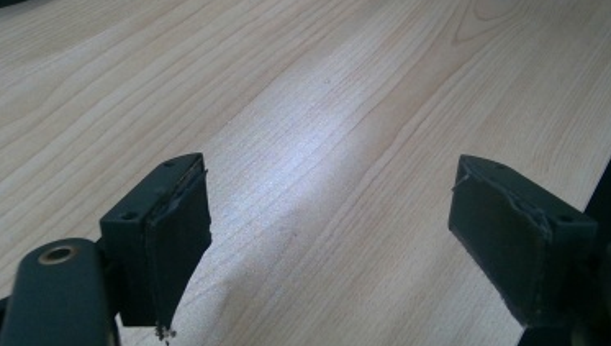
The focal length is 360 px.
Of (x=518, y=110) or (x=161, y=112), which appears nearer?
(x=161, y=112)

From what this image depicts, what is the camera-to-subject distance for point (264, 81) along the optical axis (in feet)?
0.600

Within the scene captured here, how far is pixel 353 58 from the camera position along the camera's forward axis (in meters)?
0.195

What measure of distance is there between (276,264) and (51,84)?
13.8 centimetres

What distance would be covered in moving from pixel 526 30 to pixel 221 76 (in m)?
0.186

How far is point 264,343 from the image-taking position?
129 millimetres

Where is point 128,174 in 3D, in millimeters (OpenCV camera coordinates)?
(-77, 1, 154)

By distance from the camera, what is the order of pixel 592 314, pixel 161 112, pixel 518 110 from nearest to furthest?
pixel 592 314 < pixel 161 112 < pixel 518 110

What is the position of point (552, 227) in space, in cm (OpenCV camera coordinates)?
(5.0, 1.1, 7.0)

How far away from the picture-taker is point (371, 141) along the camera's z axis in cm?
17.2

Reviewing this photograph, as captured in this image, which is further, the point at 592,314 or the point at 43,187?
the point at 43,187

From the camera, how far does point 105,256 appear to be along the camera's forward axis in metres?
0.071

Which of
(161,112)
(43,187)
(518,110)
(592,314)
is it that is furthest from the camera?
(518,110)

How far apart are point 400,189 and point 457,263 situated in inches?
1.56

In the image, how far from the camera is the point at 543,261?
0.235 feet

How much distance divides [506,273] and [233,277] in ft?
0.314

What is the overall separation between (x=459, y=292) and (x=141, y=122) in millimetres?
159

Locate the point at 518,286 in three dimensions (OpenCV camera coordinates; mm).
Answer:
(48, 26, 79)

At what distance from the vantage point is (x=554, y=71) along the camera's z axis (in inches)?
8.06

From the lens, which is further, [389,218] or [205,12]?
[205,12]

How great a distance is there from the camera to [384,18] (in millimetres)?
211

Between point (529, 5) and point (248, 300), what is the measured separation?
24.7cm

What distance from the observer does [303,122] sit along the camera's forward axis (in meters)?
0.174
